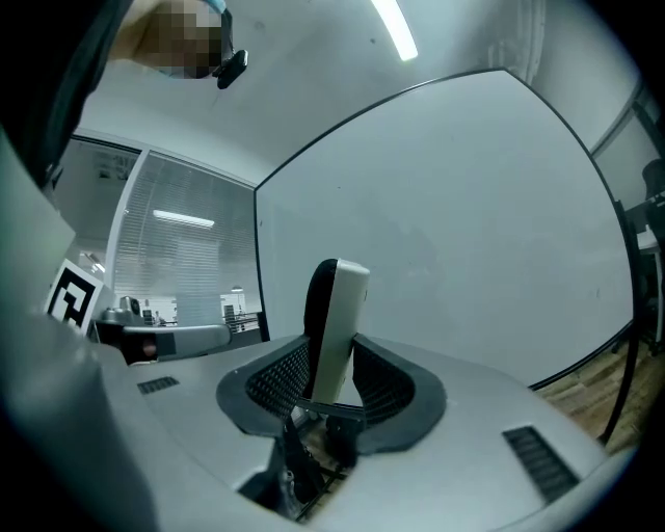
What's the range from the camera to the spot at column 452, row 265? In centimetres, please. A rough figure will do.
approximately 24 cm
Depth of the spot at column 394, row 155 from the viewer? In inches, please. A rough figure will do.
approximately 12 in
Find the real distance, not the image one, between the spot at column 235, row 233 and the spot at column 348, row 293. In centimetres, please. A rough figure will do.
approximately 135 cm
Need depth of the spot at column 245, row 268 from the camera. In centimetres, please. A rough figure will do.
approximately 117 cm
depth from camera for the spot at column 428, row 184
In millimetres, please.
approximately 273 mm
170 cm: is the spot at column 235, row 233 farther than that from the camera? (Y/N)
N
